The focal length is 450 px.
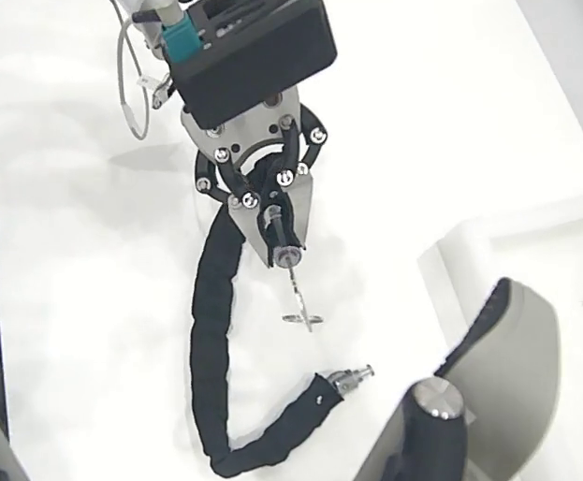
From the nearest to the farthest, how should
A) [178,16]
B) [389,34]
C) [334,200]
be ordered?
1. [178,16]
2. [334,200]
3. [389,34]

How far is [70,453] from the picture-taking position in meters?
0.36

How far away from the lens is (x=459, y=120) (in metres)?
0.48

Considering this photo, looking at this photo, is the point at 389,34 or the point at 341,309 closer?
the point at 341,309

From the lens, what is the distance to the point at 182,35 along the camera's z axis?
17.8 centimetres

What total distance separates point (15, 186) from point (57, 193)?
0.164 ft

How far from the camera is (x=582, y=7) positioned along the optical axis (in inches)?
50.25

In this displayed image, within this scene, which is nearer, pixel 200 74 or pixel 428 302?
pixel 200 74

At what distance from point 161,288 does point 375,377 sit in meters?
0.21

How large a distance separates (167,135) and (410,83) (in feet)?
0.84

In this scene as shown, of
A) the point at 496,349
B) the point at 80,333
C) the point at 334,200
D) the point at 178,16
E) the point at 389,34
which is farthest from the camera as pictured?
the point at 389,34

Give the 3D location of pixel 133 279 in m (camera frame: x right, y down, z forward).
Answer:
(-0.154, 0.038, 0.411)

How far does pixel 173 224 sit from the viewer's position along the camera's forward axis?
43.0cm

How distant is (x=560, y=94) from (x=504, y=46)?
0.07 metres

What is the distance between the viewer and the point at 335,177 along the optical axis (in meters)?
0.45

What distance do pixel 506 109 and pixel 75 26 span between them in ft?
1.57

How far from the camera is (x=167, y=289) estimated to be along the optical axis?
0.41m

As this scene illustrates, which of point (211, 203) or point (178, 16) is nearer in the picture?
point (178, 16)

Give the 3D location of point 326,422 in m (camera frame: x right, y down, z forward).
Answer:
(0.029, 0.158, 0.385)

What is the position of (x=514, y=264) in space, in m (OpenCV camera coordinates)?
(0.195, 0.022, 0.424)

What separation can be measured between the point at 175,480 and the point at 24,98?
1.421ft

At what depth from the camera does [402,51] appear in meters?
0.50

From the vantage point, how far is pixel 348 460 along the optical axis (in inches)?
14.81
